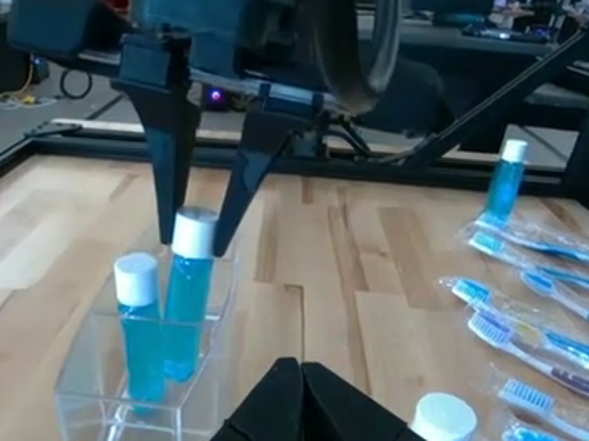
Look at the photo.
For the white-capped blue bottle seen at (196, 220) to get to the cap seen at (444, 422), it must be dragged across the image to the right.
In image terms, the vertical direction the white-capped blue bottle seen at (196, 220) must move to reach the cap seen at (444, 422) is down.
